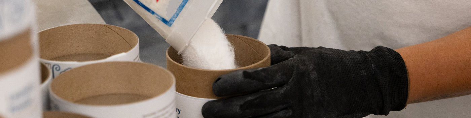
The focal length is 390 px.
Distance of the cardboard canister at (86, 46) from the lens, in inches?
approximately 15.5 in
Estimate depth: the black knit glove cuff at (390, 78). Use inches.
approximately 19.0 in
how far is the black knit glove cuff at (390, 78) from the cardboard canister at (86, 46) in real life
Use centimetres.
approximately 35.3 cm
